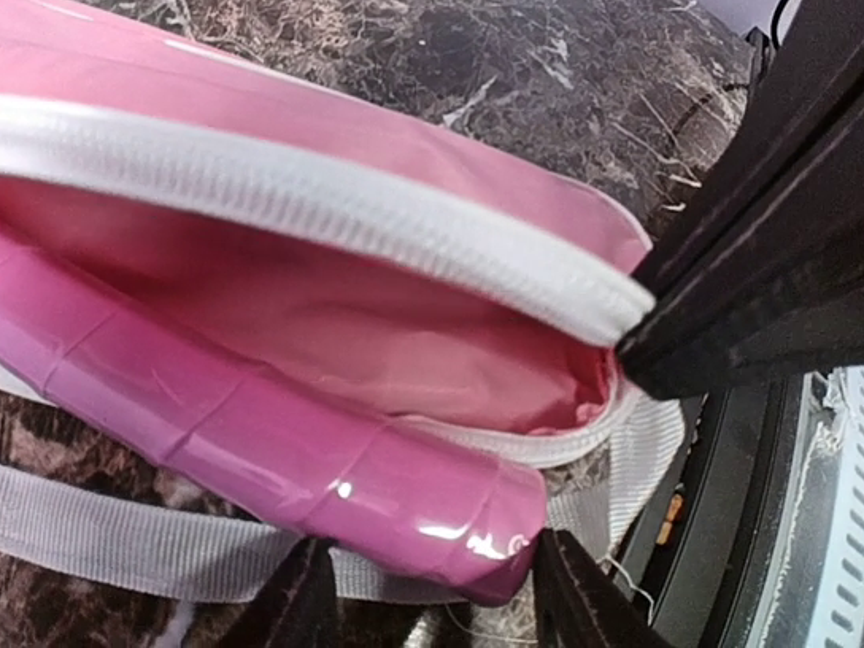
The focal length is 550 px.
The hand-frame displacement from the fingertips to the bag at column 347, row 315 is two centimetres left, three centimetres up and four centimetres forward.
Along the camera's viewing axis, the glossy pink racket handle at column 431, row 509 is nine centimetres out.
